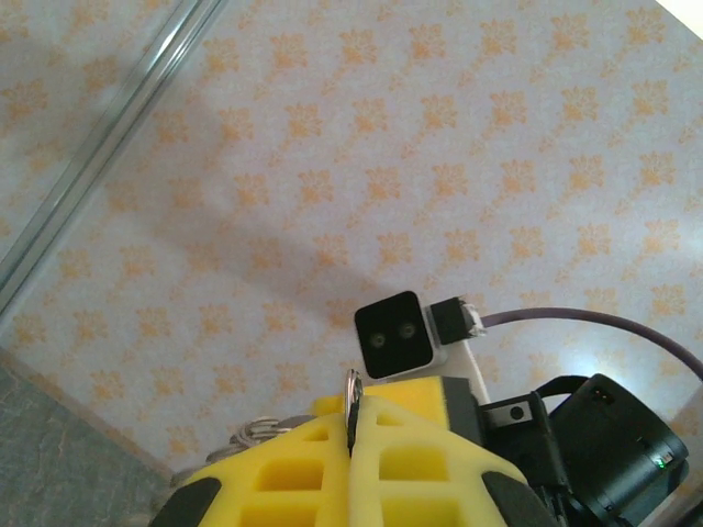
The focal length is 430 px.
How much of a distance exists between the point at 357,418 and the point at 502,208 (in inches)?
22.99

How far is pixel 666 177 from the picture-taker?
1.966 feet

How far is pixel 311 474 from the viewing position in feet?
0.234

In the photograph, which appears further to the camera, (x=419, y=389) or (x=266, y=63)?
(x=266, y=63)

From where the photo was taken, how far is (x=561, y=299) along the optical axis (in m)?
0.627

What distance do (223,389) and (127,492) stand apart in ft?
0.573

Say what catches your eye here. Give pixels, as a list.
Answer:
- keyring (352,388)

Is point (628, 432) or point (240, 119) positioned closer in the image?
point (628, 432)

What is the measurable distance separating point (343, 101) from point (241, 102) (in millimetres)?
143

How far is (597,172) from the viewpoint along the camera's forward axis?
0.602 m

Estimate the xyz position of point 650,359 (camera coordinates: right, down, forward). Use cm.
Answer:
(45.3, 14.1, 63.6)

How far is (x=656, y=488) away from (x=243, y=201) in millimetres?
543

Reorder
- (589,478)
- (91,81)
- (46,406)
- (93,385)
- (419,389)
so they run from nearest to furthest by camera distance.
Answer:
1. (419,389)
2. (589,478)
3. (91,81)
4. (46,406)
5. (93,385)

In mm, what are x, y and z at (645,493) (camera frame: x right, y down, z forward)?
(154, 118, 221)

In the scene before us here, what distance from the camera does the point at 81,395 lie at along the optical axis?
0.658 metres

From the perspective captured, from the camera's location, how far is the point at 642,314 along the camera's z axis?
627 mm

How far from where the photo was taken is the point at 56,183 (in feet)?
1.932

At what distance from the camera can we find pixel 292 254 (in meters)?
0.627
